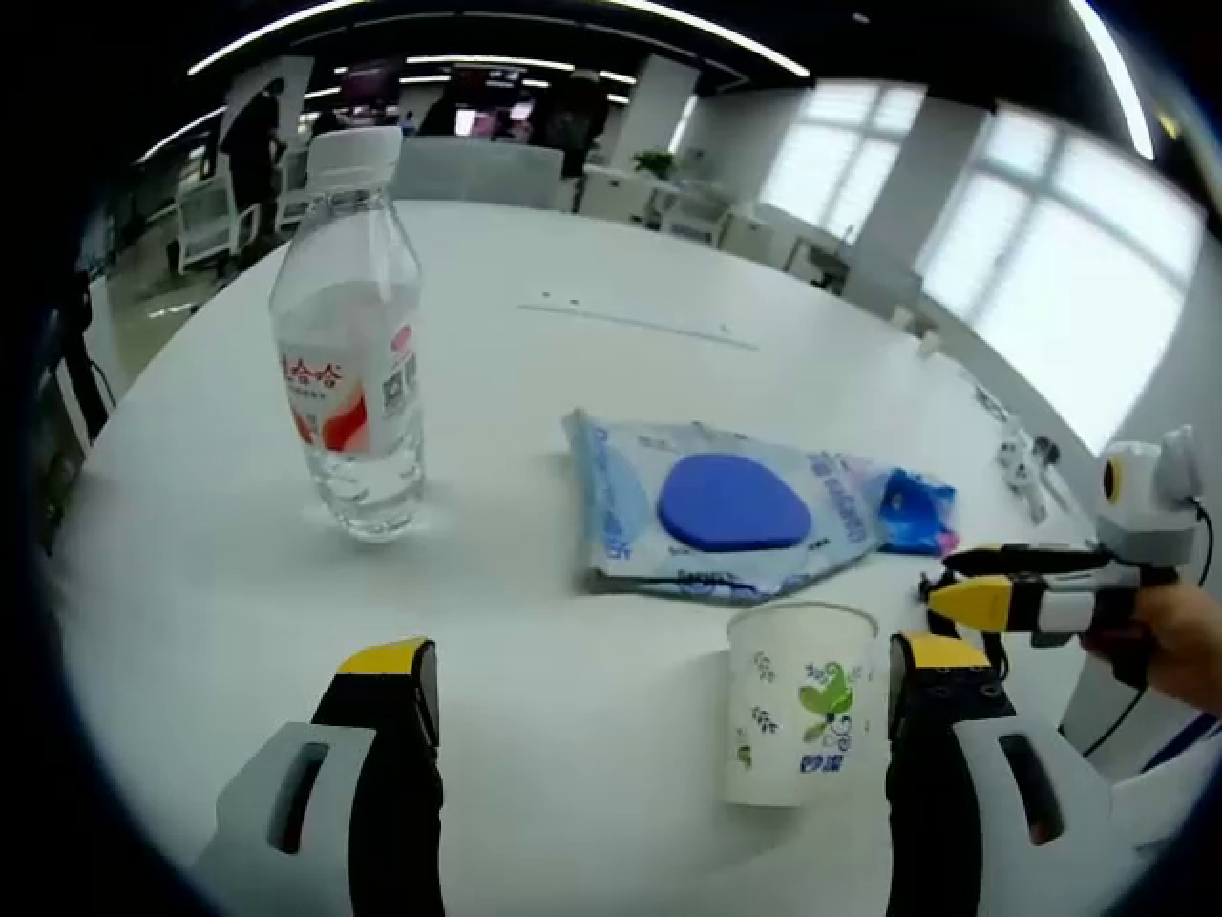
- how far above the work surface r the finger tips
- About 5.7 centimeters.
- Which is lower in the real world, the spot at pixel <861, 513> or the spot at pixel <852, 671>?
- The spot at pixel <861, 513>.
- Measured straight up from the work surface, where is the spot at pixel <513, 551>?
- About 0.0 centimeters.
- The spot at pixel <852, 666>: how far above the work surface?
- About 6.3 centimeters.
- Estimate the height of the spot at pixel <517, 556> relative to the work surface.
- About 0.0 centimeters.
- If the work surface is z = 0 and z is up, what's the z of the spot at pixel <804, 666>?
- About 5.7 centimeters.
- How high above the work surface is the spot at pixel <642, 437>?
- About 1.6 centimeters.
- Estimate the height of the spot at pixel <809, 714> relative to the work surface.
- About 5.4 centimeters.
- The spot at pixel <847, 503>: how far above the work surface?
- About 2.0 centimeters.
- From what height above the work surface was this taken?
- About 17.5 centimeters.
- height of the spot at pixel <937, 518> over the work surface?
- About 1.7 centimeters.
